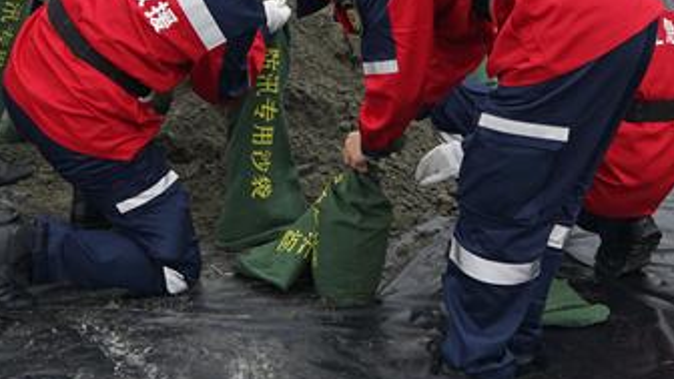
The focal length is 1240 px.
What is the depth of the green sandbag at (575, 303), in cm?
392.0
